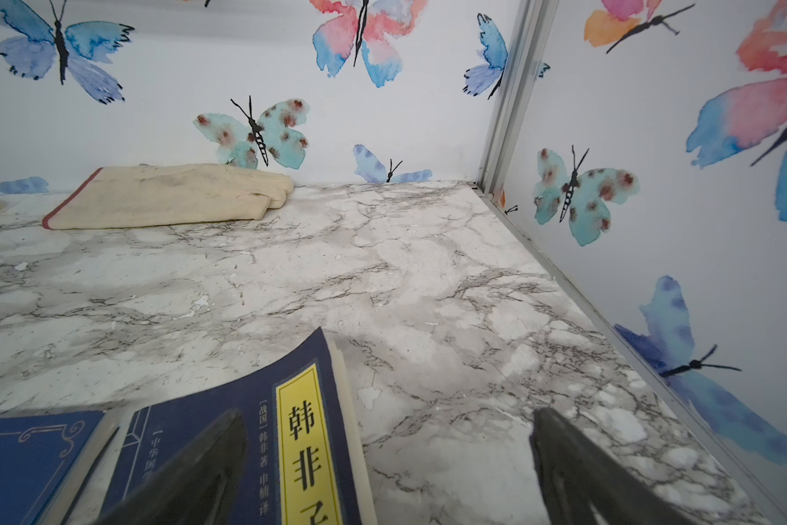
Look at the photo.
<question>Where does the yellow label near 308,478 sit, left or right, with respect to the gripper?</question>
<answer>left</answer>
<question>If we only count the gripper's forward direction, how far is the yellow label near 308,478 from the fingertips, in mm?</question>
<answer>18</answer>
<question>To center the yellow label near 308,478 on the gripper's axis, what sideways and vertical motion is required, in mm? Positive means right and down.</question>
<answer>[-35, 59]</answer>
